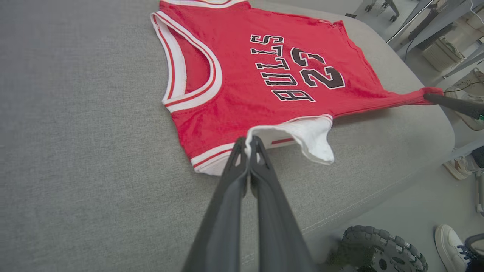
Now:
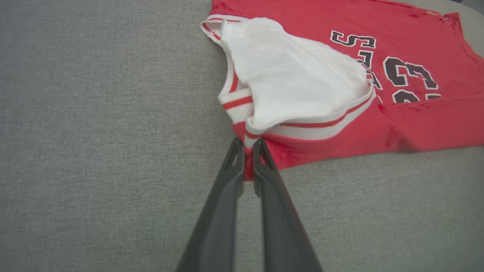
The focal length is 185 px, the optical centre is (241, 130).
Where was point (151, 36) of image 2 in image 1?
[111, 37]
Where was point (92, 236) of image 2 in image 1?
[74, 182]
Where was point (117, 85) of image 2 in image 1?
[87, 71]
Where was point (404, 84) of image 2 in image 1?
[306, 65]
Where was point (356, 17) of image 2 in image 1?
[269, 25]
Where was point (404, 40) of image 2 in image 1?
[304, 38]
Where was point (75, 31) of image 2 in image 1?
[44, 35]
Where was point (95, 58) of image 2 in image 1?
[65, 53]
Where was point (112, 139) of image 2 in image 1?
[86, 109]
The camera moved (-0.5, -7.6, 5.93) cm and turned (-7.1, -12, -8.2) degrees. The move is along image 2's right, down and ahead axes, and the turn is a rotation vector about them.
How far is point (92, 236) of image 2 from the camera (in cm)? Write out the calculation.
Match in image 1: (74, 182)
Lens distortion: too large to triangulate
Depth by eye: about 13.7 cm
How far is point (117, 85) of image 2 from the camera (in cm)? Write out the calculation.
Match in image 1: (87, 71)
Lens distortion: too large to triangulate
Depth by eye: about 17.1 cm
